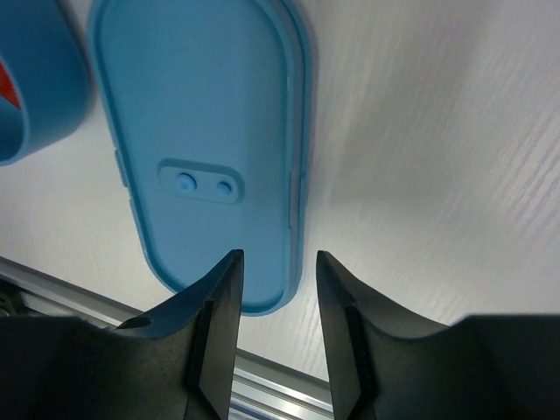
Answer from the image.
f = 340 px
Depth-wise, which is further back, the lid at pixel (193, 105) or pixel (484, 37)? lid at pixel (193, 105)
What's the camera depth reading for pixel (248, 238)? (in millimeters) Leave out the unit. 186
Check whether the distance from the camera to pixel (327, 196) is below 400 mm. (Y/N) Y
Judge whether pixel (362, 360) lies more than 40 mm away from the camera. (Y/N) Y
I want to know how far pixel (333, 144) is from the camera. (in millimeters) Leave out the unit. 153
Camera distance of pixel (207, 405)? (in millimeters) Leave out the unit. 80
